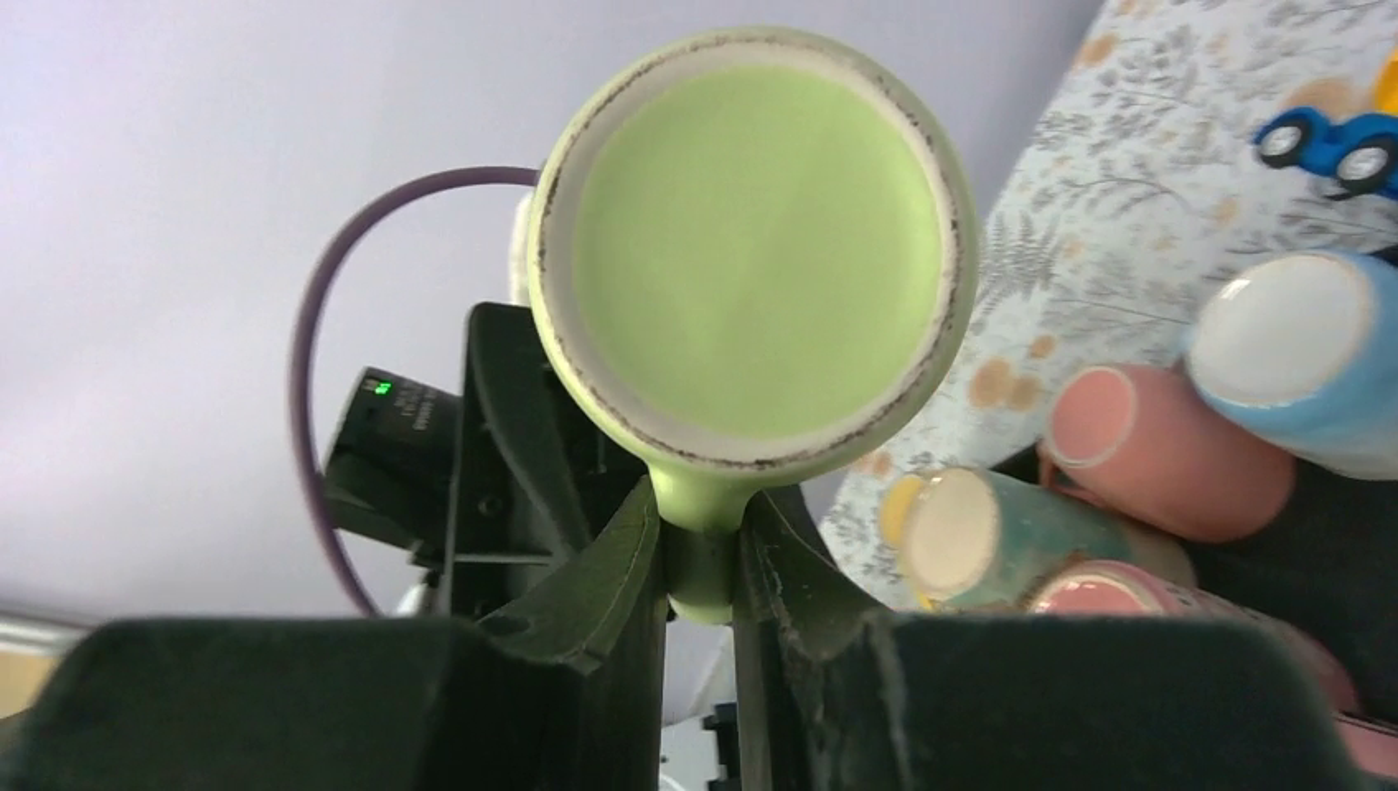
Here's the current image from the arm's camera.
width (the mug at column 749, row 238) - 5.5 cm
